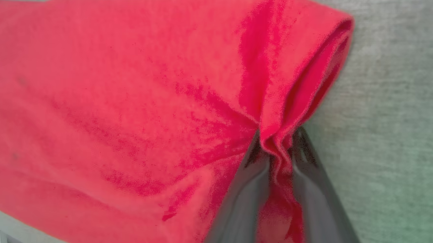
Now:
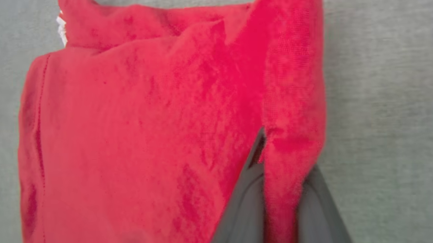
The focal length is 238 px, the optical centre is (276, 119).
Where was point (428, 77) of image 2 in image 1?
out of view
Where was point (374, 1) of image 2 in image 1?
out of view
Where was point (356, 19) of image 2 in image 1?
out of view
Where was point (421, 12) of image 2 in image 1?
out of view
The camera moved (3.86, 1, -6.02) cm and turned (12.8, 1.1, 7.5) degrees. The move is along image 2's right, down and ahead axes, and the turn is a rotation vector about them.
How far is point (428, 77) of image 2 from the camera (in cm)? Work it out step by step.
Same point in image 1: out of view, so can't triangulate
Depth by eye ≈ 11.9 cm
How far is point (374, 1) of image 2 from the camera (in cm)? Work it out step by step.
Same point in image 1: out of view, so can't triangulate
Depth by eye ≈ 12.8 cm
